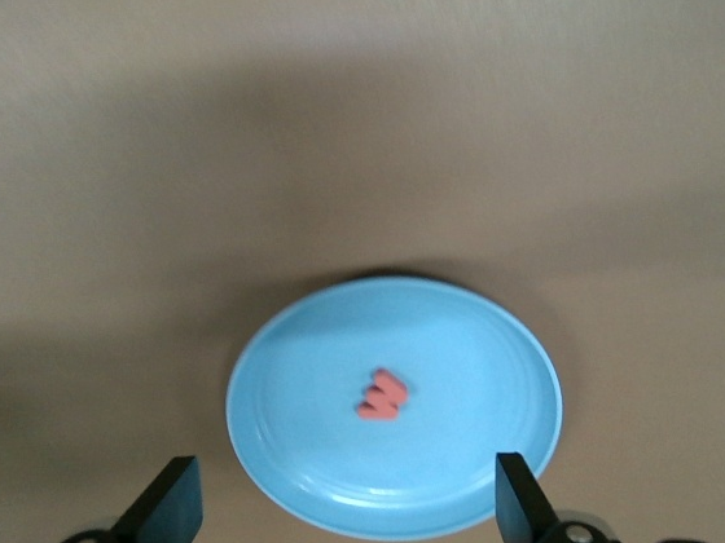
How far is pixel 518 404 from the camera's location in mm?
300

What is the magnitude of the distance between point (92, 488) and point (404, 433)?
23.2 cm

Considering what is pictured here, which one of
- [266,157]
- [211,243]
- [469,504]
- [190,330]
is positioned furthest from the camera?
[469,504]

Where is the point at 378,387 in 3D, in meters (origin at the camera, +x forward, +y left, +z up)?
(0.304, -0.010, -0.071)

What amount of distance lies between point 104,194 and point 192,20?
4.00 inches

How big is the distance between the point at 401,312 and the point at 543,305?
0.080 meters

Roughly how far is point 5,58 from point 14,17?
0.020 m

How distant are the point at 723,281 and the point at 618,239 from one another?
0.068 metres

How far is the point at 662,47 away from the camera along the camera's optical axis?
0.222 meters

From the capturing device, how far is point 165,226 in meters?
0.274

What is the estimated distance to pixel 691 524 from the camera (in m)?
0.349

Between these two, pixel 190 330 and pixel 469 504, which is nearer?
pixel 190 330

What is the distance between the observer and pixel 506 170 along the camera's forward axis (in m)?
0.249

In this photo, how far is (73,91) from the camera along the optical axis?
0.808 feet

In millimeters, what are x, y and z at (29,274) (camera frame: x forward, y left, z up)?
(292, 190, -2)

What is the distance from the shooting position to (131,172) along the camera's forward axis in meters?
0.262

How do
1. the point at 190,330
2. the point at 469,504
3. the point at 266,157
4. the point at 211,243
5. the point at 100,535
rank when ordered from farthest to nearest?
1. the point at 469,504
2. the point at 190,330
3. the point at 211,243
4. the point at 266,157
5. the point at 100,535

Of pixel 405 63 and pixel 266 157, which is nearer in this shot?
pixel 405 63

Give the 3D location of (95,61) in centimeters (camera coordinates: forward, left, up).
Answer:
(24.0, 12.6, 9.9)

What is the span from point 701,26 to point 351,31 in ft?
0.512

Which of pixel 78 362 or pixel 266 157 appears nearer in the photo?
pixel 266 157

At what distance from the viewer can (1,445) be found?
35.1 centimetres

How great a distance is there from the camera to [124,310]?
29.8cm
